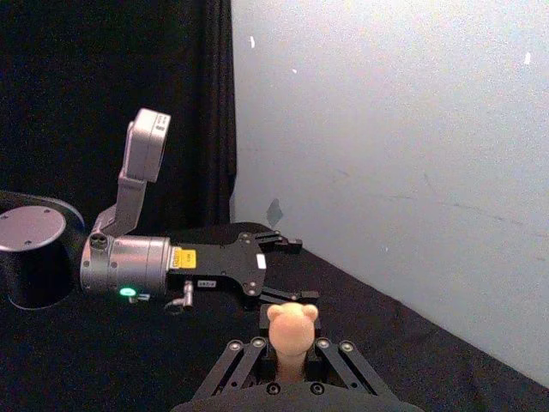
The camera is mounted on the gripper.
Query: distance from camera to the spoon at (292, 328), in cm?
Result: 12.6 cm
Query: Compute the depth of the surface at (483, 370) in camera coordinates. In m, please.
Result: 0.402 m
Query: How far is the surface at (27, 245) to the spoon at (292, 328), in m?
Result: 0.255 m
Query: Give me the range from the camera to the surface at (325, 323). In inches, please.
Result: 19.0 in
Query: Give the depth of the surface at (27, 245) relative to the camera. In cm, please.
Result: 27.3 cm
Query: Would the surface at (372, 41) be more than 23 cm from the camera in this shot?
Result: Yes
